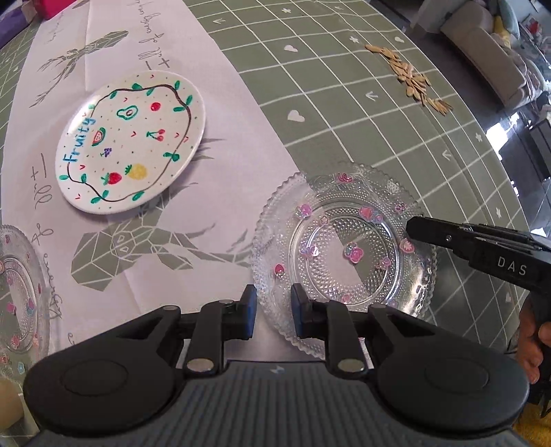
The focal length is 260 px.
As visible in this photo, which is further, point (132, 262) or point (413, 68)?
point (413, 68)

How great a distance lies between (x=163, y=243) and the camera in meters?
0.175

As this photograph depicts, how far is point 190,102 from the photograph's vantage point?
194 mm

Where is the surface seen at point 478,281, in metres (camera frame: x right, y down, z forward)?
(0.214, 0.055, 0.206)

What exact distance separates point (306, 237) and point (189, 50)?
24.1 centimetres

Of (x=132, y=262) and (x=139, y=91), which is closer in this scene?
(x=132, y=262)

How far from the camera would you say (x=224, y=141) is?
20.0cm

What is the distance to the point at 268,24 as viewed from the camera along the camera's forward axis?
25.0cm

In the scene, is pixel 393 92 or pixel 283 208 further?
pixel 393 92

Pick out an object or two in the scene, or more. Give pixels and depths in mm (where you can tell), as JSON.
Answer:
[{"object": "green grid tablecloth", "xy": [344, 86], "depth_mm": 236}, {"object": "clear beaded glass plate", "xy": [344, 248]}, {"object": "pale table runner", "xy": [144, 51], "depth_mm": 217}, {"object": "white ceramic plate", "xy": [131, 141], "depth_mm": 184}]

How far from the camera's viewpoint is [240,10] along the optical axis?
25.4cm

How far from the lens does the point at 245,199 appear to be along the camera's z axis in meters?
0.191

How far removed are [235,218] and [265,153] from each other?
6.0 cm

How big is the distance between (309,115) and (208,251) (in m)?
0.149

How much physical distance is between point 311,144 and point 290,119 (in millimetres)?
31

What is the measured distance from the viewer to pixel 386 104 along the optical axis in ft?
0.783

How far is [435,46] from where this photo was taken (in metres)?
1.507

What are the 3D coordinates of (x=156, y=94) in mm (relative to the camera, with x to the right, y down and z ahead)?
(-112, -126, 197)
